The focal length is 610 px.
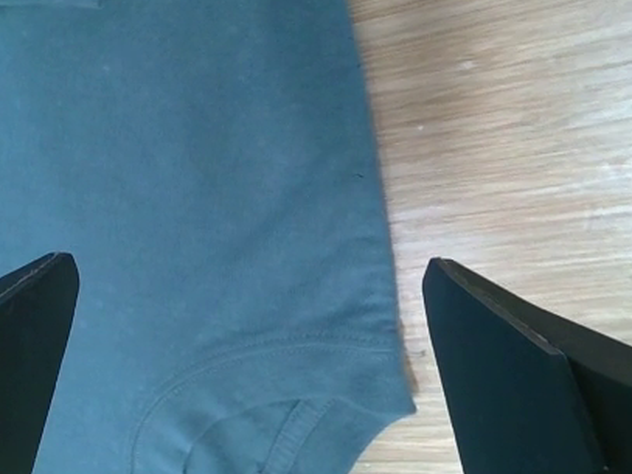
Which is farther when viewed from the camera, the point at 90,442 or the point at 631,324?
the point at 90,442

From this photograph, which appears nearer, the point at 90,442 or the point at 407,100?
the point at 407,100

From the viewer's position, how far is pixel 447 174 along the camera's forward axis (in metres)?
0.201

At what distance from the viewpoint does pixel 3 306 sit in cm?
10.4

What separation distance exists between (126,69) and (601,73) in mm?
153

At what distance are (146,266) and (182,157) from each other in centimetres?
5.0

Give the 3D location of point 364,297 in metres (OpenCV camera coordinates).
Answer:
(0.017, 0.022, 0.225)

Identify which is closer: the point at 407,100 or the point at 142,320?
the point at 407,100

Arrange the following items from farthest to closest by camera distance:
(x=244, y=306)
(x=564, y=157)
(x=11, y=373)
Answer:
1. (x=244, y=306)
2. (x=564, y=157)
3. (x=11, y=373)

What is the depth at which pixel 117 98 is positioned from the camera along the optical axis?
214mm

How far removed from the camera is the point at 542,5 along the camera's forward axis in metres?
0.176

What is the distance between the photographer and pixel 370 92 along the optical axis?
0.642 feet

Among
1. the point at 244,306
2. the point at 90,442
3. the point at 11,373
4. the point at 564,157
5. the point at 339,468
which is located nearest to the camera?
the point at 11,373

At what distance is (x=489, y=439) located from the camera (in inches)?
4.48

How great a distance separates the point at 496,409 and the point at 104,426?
222 mm

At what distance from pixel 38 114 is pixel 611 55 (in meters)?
0.197

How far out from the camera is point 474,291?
0.122m

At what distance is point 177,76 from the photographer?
0.673ft

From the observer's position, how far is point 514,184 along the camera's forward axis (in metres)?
0.198

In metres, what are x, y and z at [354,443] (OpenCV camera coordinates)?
(0.015, 0.082, 0.252)

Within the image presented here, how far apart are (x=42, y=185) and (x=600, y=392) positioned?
21.8 cm

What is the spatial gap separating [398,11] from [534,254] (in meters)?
0.090

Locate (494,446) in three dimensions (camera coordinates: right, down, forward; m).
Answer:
(0.031, 0.037, 0.112)
